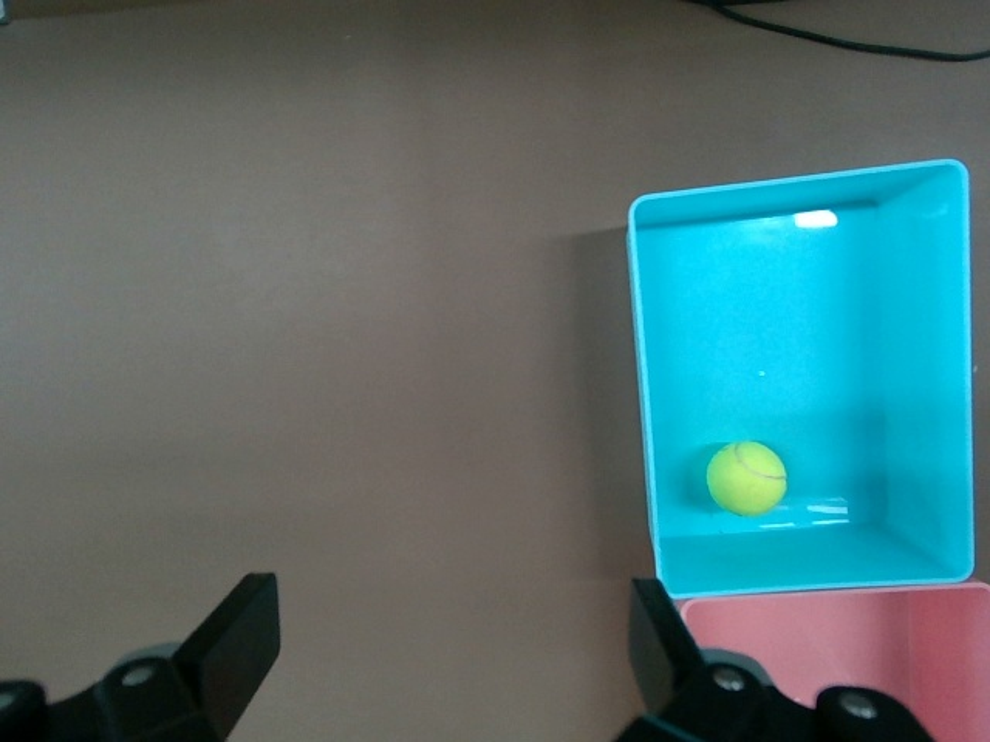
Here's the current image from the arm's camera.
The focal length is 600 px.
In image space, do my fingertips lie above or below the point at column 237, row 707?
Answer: above
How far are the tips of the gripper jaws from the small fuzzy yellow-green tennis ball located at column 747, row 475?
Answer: 42.3 centimeters
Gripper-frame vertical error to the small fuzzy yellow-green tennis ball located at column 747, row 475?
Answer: down: 7.0 centimeters
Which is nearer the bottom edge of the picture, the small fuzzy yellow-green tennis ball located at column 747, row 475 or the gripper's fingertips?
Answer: the gripper's fingertips
